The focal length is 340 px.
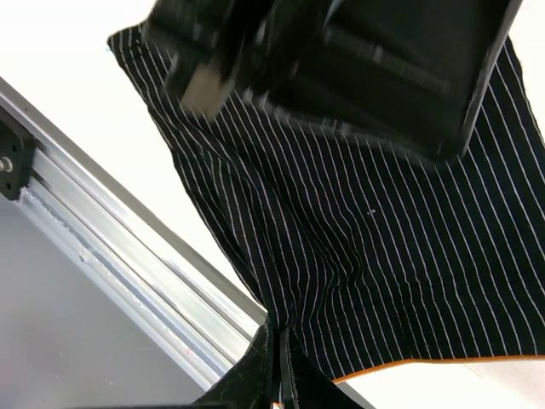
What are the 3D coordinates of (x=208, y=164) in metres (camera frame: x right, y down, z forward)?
(-0.044, -0.028, 0.207)

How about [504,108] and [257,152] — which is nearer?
[504,108]

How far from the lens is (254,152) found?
0.195m

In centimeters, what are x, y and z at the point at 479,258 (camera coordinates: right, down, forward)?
(10.5, 2.6, 17.4)

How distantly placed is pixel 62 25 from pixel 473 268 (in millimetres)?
280

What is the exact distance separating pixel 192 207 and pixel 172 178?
0.074ft

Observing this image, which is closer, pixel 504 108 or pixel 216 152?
pixel 504 108

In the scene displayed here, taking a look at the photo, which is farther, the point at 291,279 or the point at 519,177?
the point at 291,279

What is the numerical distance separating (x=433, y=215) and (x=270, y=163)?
0.093 m

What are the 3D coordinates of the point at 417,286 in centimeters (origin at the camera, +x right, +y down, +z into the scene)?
(7.9, 4.4, 19.0)

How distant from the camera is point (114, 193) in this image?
0.798 ft

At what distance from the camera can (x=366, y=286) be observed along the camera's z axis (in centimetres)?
20.0

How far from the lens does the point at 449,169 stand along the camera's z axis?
16.3cm

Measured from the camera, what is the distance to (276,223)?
200 millimetres

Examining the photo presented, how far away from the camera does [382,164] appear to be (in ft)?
0.569

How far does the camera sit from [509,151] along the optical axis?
5.91 inches

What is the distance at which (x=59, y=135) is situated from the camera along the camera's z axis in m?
0.243

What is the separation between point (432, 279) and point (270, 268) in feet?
0.305

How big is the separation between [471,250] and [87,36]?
0.829ft

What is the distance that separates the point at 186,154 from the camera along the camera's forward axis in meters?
0.210

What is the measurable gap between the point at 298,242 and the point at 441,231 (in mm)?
79
